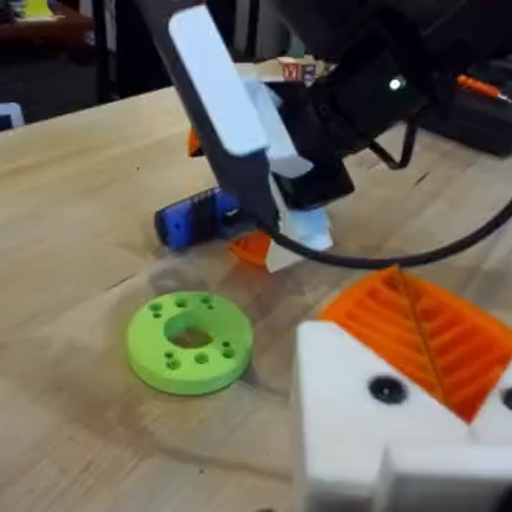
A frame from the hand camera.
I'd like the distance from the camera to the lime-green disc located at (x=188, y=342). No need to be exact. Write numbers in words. Thirty-eight centimetres.
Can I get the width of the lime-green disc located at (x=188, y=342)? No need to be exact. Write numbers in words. Nine centimetres.
